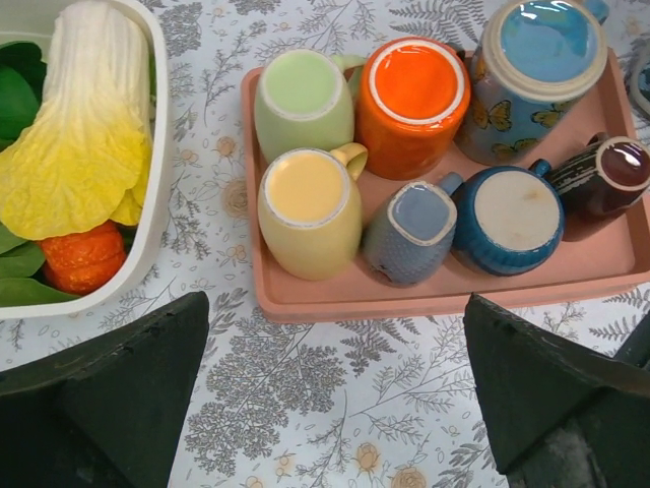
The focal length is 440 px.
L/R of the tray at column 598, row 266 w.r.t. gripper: Right
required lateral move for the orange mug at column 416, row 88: Right
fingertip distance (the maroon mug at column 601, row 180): 9.8 inches
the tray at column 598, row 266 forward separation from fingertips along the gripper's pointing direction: 5.7 inches
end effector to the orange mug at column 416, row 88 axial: 8.4 inches
